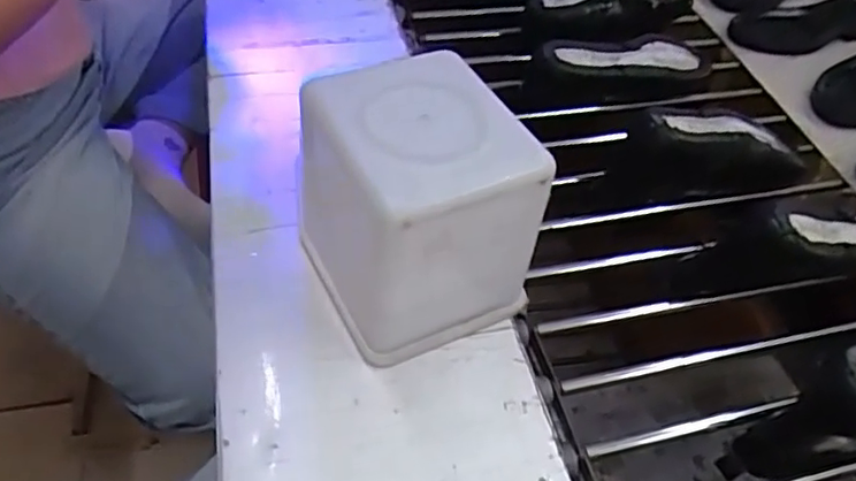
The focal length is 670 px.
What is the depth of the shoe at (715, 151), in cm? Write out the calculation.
Edge pixels: (600, 183), (802, 159)
Real size across the line of sight: about 21.5 cm
Apparent size = sqrt((802 - 600)^2 + (183 - 159)^2) = 203 px
Distance = focal length * real size / apparent size = 670 * 21.5 / 203 = 71.0 cm
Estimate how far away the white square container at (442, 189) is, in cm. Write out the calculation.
Edge pixels: (421, 54), (421, 354)
Real size across the line of sight: about 22.3 cm
Apparent size = 354 - 54 = 300 px
Distance = focal length * real size / apparent size = 670 * 22.3 / 300 = 49.8 cm
